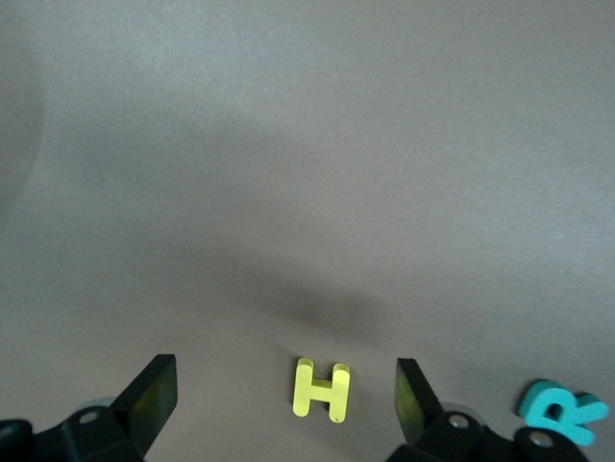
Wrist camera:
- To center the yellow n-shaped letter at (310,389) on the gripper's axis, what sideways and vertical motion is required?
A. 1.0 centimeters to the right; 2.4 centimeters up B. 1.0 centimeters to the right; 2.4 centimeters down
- B. 1.0 centimeters to the right; 2.4 centimeters down
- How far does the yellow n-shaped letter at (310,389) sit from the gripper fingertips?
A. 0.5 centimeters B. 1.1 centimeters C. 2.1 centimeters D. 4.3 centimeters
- D. 4.3 centimeters
